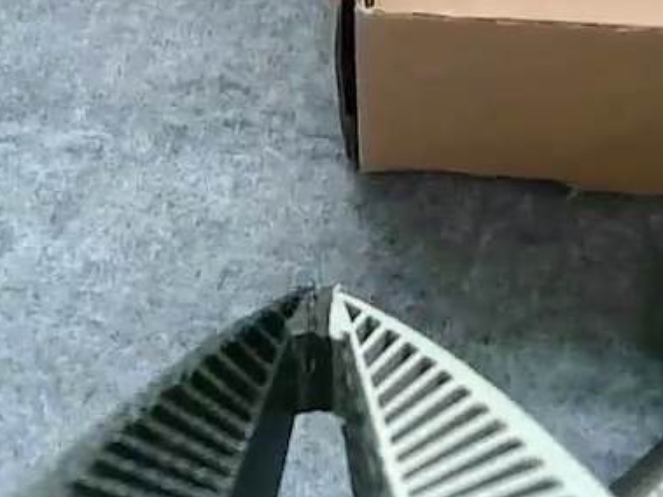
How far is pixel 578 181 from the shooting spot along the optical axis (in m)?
0.165

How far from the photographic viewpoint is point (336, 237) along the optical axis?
0.533 feet

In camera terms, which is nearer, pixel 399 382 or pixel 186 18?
pixel 399 382

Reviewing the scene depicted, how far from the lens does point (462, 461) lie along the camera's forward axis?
0.300 ft

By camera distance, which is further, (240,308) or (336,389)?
(240,308)

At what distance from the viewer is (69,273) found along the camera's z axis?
16.0 cm

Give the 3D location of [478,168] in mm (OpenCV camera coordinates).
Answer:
(31, -17, 165)

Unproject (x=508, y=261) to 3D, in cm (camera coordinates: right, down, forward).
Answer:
(3.6, 0.3, 16.1)

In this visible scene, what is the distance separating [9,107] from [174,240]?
0.049m

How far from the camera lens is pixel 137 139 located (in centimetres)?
17.0

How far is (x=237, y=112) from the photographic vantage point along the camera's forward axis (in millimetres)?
172

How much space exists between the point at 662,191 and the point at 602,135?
0.029m

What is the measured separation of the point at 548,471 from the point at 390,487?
0.056 ft

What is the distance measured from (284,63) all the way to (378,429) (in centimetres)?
10.3

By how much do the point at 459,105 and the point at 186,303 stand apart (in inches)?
2.57

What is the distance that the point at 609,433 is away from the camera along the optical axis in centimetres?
15.1

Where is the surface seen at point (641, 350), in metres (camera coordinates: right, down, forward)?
(0.060, 0.020, 0.156)

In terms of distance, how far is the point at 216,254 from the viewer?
0.529ft

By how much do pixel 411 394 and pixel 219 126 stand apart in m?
0.089

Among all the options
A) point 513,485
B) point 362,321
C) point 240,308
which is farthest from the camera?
point 240,308

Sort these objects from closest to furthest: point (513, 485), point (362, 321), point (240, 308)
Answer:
point (513, 485), point (362, 321), point (240, 308)

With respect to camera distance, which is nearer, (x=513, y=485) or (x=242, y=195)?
(x=513, y=485)

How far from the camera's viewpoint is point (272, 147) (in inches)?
6.67
